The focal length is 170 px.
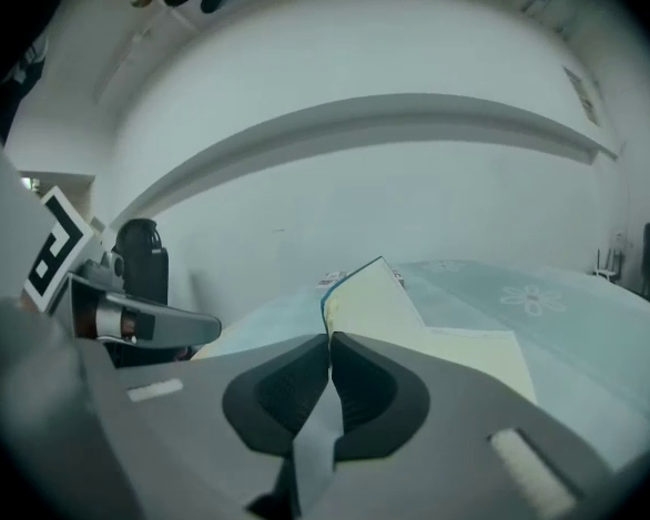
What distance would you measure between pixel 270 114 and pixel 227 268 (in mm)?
881

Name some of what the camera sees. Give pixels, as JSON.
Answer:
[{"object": "cover", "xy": [359, 291]}]

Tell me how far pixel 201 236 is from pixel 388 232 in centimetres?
115.6

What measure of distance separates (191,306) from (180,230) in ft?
1.966

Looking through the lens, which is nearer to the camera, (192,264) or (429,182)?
(429,182)

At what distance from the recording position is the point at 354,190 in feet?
2.446

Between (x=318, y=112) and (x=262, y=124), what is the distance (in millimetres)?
272

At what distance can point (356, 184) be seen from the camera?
73.9 cm

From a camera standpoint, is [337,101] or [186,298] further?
[186,298]

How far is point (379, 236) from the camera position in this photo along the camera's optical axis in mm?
755

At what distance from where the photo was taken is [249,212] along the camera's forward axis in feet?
2.883

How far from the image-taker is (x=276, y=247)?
878 mm

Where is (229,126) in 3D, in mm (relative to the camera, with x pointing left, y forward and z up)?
(497, 651, 671)

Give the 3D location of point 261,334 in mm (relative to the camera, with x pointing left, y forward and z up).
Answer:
(138, 335, -160)

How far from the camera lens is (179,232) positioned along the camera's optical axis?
1.032 meters

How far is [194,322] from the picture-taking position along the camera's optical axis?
11.2cm

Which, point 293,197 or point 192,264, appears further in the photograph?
point 192,264

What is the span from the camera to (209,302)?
3.476 ft
